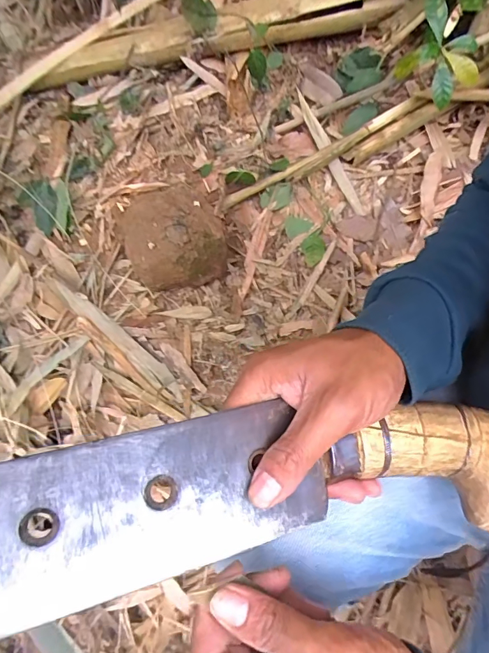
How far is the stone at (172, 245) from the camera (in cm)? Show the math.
Endpoints: (166, 187), (194, 287)
Actual size ≈ 16.8 cm
Apparent size = √((194 − 166)² + (287 − 187)²) = 104 px
Focal length ≈ 430 px
Depth = focal length × actual size ÷ apparent size = 430 × 16.8 ÷ 104 = 69.5 cm
